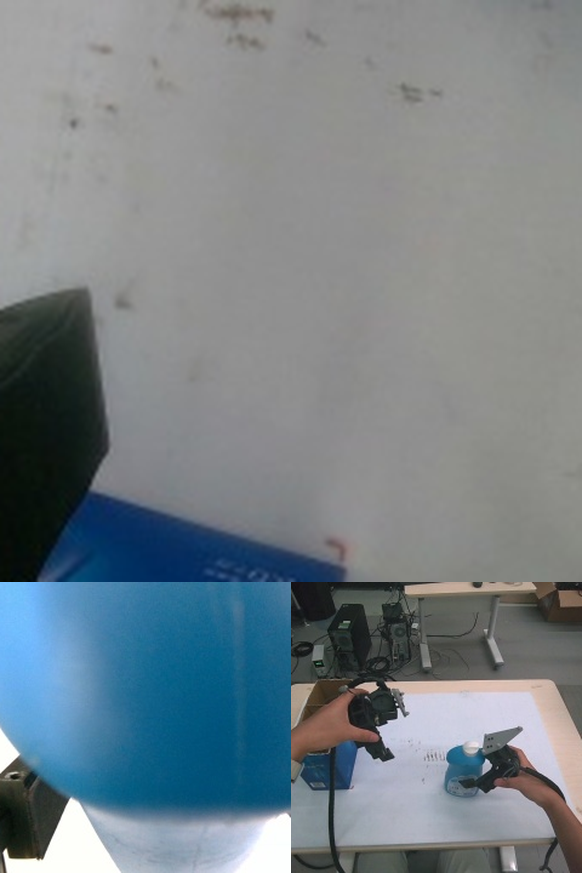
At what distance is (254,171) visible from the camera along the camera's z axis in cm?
29.8

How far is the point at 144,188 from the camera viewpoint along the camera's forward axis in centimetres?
30.6

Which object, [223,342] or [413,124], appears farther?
[223,342]

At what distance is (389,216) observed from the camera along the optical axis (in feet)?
0.954

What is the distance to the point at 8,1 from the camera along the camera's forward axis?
12.16 inches

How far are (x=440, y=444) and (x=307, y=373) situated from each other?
0.061 metres

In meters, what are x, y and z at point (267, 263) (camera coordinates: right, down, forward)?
(-0.009, -0.011, 0.300)

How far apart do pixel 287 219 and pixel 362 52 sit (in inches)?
2.81

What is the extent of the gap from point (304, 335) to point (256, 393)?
0.032 meters

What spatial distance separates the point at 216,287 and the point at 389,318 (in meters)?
0.072

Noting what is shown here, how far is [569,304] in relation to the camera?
282 millimetres

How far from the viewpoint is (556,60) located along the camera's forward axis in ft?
0.903

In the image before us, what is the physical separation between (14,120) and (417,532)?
238mm

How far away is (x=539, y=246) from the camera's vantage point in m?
0.282

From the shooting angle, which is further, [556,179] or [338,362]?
[338,362]

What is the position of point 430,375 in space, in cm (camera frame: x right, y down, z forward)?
(5.7, 3.4, 29.3)

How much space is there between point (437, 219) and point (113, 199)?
0.433 ft

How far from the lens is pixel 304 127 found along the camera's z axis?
0.293m

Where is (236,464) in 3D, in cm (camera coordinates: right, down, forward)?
(-2.2, 7.3, 31.0)

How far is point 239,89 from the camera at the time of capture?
296 mm
